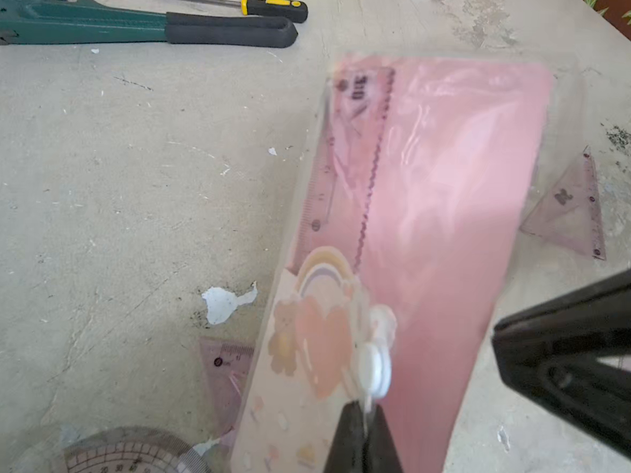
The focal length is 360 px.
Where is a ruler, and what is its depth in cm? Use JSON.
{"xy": [334, 212], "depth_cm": 12.3}
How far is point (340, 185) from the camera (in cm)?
12.3
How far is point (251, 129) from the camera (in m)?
0.272
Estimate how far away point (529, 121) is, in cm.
9.7
